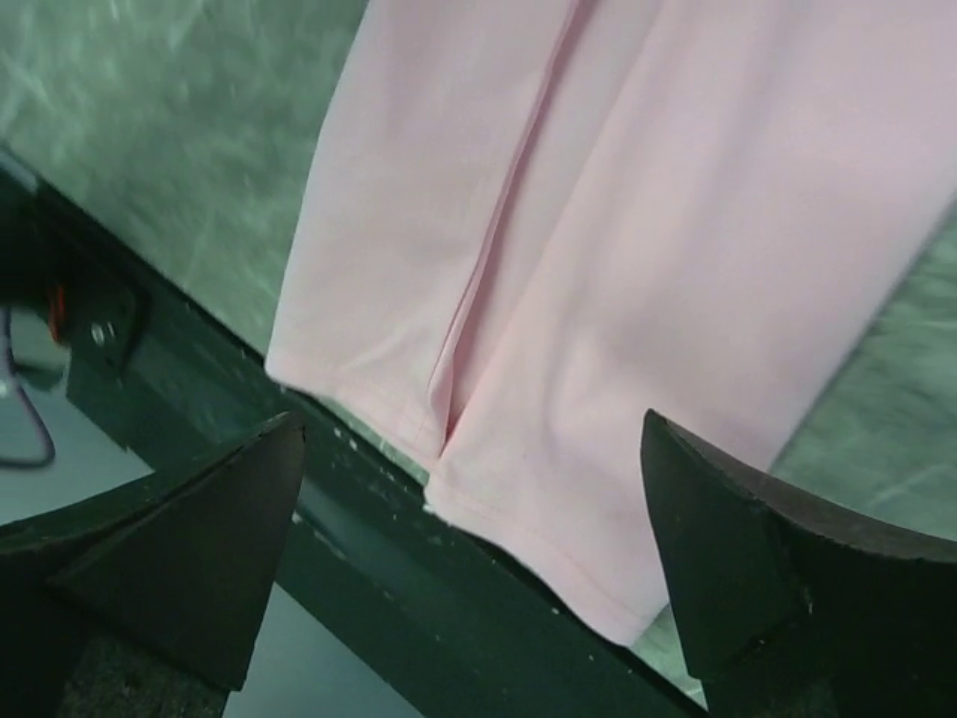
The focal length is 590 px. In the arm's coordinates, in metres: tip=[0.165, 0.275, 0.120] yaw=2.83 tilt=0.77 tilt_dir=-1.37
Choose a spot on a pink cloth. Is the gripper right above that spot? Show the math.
Pink cloth: at (589, 213)
Spot straight below the gripper: (593, 349)
Offset right in the picture ~ -0.003 m
Offset up in the picture ~ 0.056 m
Picture right, in the arm's axes = (cos(yaw), sin(yaw)) = (cos(2.83), sin(2.83)) = (-0.952, 0.307)
Picture up, in the arm's axes = (-sin(yaw), cos(yaw)) = (-0.307, -0.952)
Move = offset right * picture right + offset up * picture up = -0.003 * (-0.952, 0.307) + 0.056 * (-0.307, -0.952) = (-0.014, -0.054) m
New position = tip + move = (0.165, 0.275) + (-0.014, -0.054) = (0.151, 0.221) m
Distance to move = sqrt((-0.014)**2 + (-0.054)**2) = 0.056 m
Lined up (within 0.02 m)? 0.056 >= 0.02, so no
